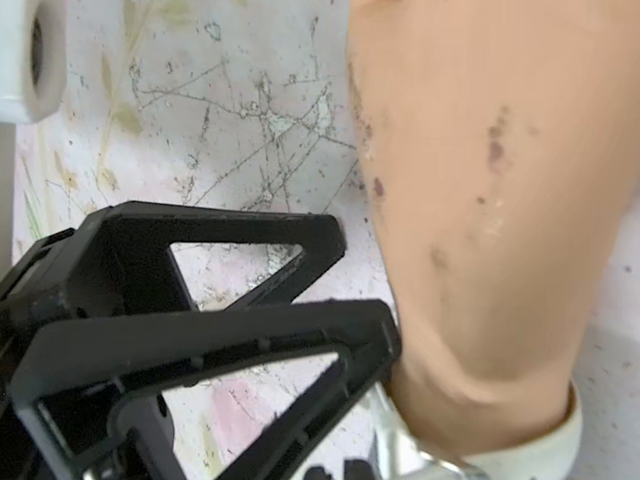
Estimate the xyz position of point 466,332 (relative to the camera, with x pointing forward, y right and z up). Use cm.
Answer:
(11.9, 3.2, -1.8)

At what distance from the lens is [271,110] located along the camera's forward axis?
20.8 cm

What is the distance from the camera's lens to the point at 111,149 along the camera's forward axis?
317 millimetres

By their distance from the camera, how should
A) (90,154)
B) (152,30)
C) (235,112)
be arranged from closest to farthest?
(235,112) → (152,30) → (90,154)

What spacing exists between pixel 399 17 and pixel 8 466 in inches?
4.83

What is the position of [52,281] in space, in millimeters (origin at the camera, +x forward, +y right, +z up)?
(144, -70, -9)

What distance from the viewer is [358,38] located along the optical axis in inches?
5.04

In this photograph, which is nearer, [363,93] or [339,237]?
[363,93]

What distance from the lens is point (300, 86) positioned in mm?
192

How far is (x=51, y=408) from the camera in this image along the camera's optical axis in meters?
0.11

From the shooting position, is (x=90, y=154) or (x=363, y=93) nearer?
(x=363, y=93)

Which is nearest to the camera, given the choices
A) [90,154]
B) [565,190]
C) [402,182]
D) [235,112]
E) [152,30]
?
[565,190]

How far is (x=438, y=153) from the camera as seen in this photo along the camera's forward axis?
0.371 ft

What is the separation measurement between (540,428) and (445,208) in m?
0.06

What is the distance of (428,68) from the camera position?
0.369 feet

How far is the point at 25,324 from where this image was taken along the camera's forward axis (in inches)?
5.42

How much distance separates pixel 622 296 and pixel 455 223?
0.177 feet

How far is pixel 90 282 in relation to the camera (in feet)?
0.52

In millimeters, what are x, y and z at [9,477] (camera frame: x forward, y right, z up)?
(115, -63, -44)

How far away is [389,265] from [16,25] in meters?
0.10

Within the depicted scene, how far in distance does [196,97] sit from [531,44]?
175mm

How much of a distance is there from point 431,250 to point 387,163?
0.071ft

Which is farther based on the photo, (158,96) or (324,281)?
(158,96)
